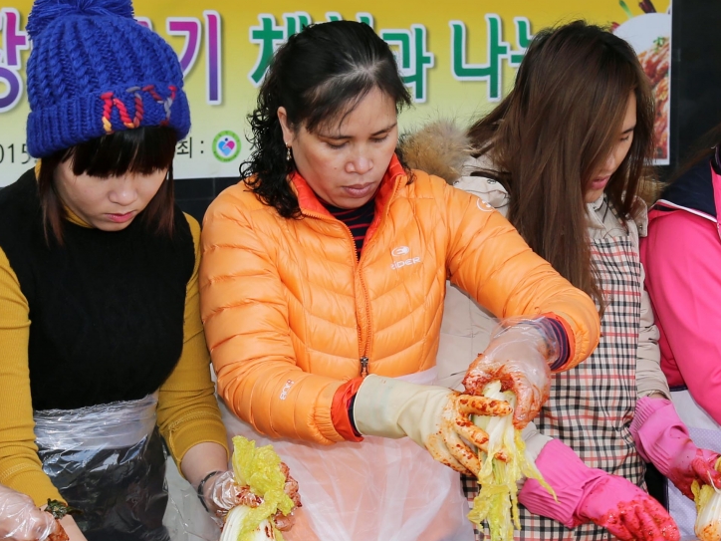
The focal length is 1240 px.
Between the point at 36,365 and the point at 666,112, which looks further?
the point at 666,112

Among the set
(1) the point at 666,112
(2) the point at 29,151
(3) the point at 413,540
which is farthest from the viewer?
(1) the point at 666,112

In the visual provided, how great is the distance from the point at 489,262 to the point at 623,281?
422 mm

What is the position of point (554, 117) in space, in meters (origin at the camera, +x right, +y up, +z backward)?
(0.46, 0.36, -3.03)

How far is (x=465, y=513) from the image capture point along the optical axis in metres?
3.09

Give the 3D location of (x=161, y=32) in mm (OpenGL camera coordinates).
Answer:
(-747, 889, -4702)

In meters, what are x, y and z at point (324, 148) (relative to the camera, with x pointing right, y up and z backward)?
(-0.08, 0.26, -2.68)

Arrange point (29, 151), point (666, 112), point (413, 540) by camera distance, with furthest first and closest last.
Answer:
1. point (666, 112)
2. point (413, 540)
3. point (29, 151)

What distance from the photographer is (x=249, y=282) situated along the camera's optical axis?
2.71 meters

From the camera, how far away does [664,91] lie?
5785 millimetres

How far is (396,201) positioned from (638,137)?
70cm

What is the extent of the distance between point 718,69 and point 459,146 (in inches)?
116

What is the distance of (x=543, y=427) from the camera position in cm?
307

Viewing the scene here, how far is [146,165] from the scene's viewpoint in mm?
2532

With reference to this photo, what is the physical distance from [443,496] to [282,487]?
0.70 m

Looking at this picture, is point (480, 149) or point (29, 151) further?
point (480, 149)

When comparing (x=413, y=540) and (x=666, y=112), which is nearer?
(x=413, y=540)

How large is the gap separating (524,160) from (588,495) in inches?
32.4

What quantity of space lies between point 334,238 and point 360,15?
2.45m

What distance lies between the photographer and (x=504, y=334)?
262 centimetres

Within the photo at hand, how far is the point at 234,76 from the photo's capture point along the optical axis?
15.9ft

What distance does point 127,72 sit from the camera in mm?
2465

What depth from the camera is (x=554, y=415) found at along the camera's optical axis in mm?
3066
